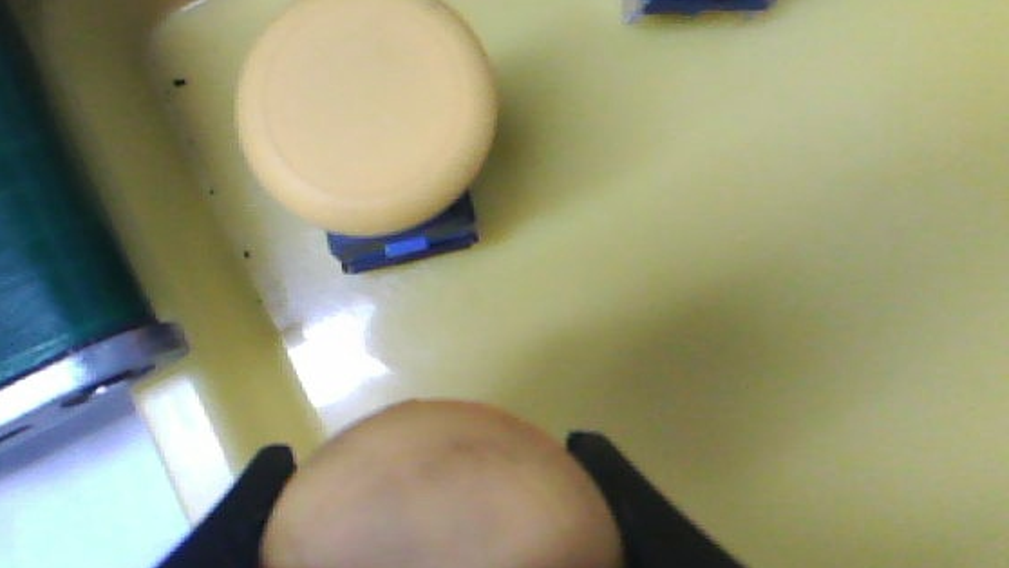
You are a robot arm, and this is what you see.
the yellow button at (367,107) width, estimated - 3.8 centimetres
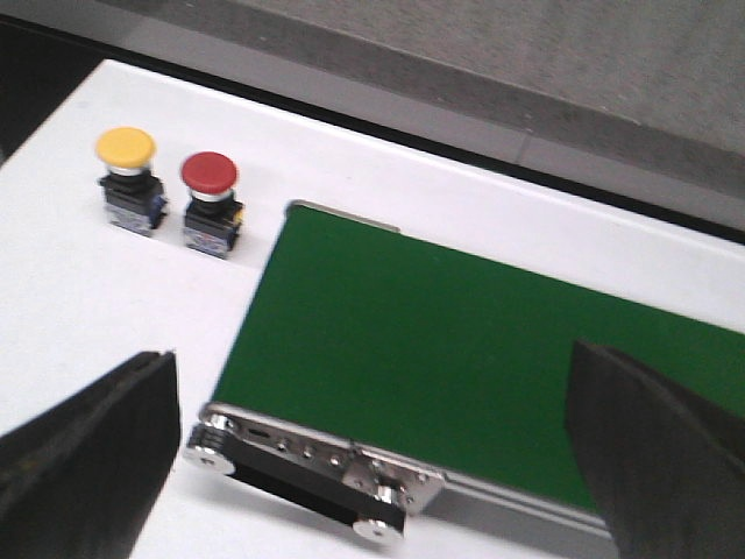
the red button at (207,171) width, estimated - 3.6 centimetres
